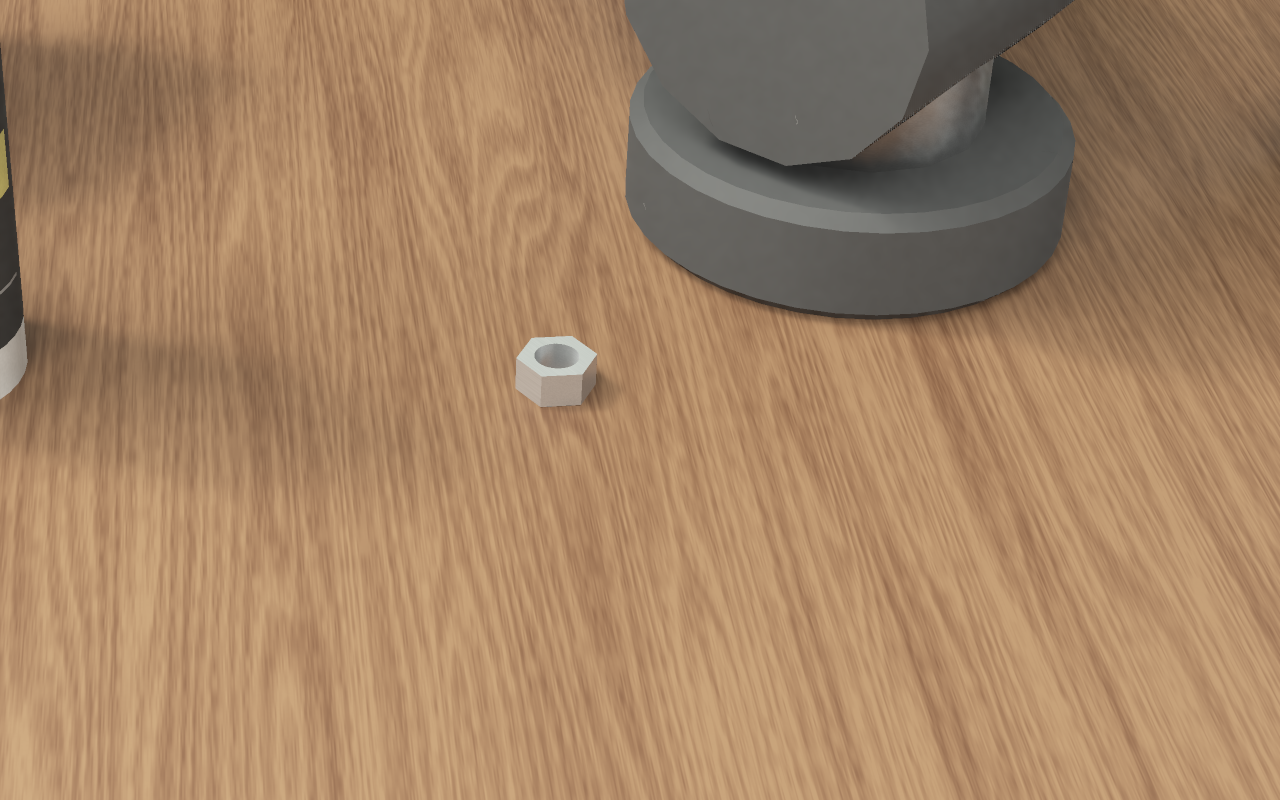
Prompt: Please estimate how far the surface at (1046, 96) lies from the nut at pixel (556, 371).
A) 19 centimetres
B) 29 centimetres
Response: A) 19 centimetres

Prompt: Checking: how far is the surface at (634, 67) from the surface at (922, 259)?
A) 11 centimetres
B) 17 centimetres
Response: B) 17 centimetres

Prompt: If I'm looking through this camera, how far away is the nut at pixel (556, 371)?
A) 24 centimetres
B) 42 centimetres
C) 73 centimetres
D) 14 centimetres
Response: C) 73 centimetres

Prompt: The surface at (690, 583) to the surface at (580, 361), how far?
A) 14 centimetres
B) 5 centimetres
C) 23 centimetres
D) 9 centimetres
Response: D) 9 centimetres

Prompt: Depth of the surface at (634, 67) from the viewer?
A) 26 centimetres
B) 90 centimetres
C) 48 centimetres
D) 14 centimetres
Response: B) 90 centimetres

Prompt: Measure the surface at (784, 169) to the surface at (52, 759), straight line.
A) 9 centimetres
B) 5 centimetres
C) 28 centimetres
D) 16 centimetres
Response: C) 28 centimetres

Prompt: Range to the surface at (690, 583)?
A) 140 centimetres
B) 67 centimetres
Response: B) 67 centimetres

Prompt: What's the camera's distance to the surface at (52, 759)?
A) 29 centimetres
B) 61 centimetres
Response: B) 61 centimetres

